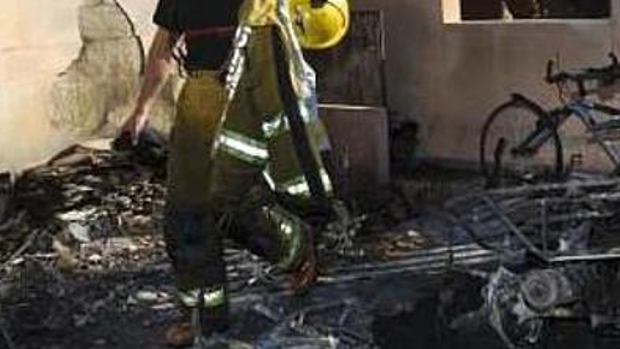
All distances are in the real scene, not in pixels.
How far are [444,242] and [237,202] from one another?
2.32 meters

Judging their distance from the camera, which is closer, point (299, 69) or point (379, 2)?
point (299, 69)

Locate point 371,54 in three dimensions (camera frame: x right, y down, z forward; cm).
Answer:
(60, -116, 1126)

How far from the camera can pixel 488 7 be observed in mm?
17572

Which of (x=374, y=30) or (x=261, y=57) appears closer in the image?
(x=261, y=57)

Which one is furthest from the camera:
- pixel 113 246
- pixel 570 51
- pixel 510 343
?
pixel 570 51

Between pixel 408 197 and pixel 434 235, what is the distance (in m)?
1.28

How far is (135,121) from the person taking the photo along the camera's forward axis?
5.64m

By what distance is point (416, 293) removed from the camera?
20.5 ft

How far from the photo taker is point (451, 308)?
213 inches

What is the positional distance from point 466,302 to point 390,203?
3182 millimetres

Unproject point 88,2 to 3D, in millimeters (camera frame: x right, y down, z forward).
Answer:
(-1852, -1440, 9975)

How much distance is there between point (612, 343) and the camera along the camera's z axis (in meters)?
5.00

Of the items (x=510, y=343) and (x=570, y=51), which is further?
(x=570, y=51)

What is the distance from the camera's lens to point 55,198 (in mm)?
8850

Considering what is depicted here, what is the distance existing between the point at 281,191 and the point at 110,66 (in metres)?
4.82

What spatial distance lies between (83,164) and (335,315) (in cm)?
398

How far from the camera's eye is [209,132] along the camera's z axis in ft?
17.7

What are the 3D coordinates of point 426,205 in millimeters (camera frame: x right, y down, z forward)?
(905, 238, 8932)

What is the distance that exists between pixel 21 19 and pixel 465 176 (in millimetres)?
3968

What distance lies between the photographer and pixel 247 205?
18.4 feet

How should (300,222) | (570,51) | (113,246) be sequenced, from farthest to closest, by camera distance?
(570,51) > (113,246) > (300,222)

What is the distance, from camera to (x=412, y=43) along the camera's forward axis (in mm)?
11202
